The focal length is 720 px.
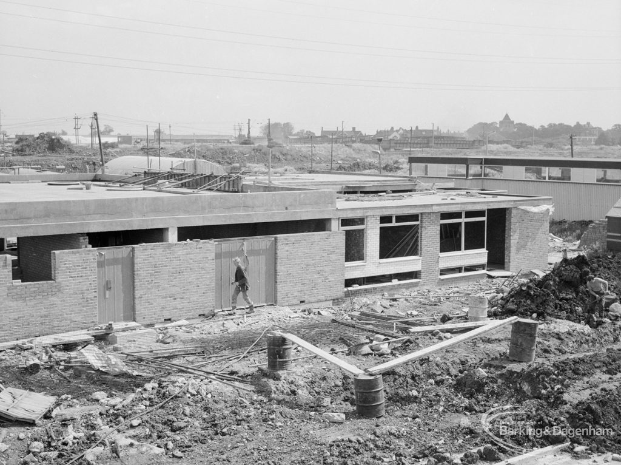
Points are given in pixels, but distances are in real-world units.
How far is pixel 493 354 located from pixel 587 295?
492 cm

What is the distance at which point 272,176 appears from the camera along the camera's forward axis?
34.8 meters

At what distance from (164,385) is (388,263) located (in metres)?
10.7

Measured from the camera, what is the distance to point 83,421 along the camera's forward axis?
1147 centimetres

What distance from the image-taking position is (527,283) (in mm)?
18422

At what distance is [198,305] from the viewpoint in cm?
1789

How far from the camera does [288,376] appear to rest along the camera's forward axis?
13305mm

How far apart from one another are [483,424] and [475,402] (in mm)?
981

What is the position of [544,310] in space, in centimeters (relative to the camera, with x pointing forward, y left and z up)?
(1741, -565, -188)

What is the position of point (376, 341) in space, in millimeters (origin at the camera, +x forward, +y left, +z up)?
(15578, -1433, -2349)

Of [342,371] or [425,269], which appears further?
[425,269]

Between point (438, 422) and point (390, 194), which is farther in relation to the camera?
point (390, 194)

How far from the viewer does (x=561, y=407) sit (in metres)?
11.7

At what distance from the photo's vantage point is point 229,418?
11.7 m

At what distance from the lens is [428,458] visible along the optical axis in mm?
10281

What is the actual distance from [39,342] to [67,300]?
1.20m

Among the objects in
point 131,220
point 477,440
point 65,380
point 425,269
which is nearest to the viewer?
point 477,440

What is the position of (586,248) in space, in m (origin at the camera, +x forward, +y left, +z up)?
(30.14, -11.53, -0.67)

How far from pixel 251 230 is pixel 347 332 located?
5867mm

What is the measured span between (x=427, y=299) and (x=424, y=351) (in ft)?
26.7

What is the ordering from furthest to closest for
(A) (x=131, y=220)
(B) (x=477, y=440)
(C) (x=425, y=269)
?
(C) (x=425, y=269) → (A) (x=131, y=220) → (B) (x=477, y=440)

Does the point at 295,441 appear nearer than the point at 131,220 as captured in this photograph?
Yes

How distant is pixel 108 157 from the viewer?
79188 millimetres
